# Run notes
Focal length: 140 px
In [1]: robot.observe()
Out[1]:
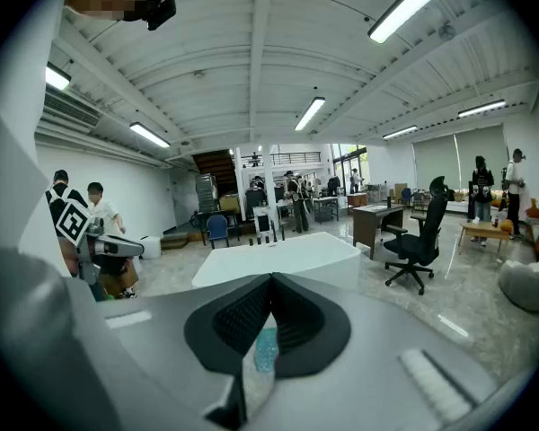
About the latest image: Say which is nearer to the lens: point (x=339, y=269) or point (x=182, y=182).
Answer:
point (x=339, y=269)
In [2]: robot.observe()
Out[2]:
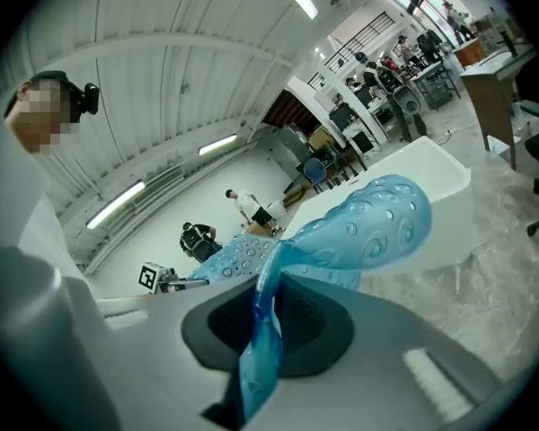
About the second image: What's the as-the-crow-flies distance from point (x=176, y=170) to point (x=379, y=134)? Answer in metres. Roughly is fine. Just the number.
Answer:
4.8
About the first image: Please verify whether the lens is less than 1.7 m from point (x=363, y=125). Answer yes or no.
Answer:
no
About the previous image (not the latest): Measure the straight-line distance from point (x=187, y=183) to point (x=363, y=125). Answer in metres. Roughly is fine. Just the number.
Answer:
7.2
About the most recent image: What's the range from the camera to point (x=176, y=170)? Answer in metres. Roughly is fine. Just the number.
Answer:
2.7
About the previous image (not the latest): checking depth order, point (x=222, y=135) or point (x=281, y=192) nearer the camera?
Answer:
point (x=222, y=135)
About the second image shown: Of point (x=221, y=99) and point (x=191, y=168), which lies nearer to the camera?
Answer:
point (x=221, y=99)
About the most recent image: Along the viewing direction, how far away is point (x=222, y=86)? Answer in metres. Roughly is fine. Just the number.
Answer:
1.8
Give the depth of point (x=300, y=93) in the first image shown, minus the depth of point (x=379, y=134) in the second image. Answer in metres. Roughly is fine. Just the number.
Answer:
-0.3
